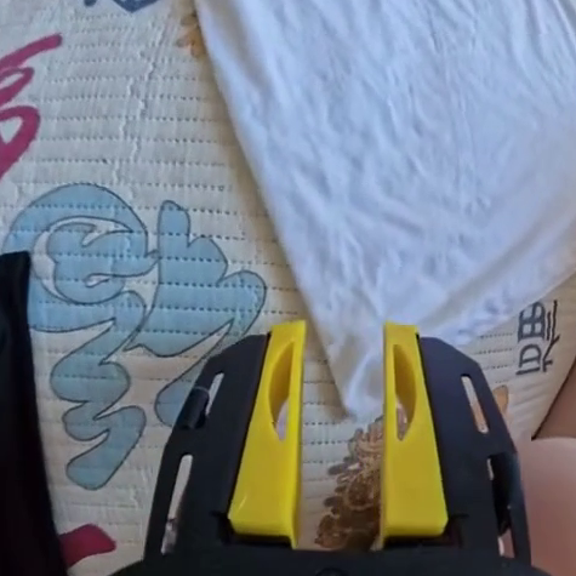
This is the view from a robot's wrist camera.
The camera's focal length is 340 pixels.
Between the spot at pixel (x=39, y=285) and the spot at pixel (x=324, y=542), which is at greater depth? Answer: spot at pixel (x=324, y=542)
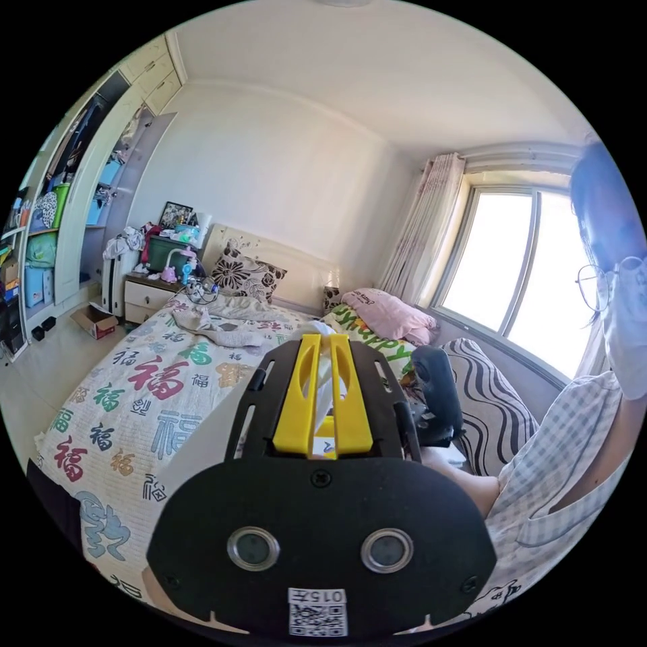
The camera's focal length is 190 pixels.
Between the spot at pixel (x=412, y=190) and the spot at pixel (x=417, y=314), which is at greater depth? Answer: spot at pixel (x=412, y=190)
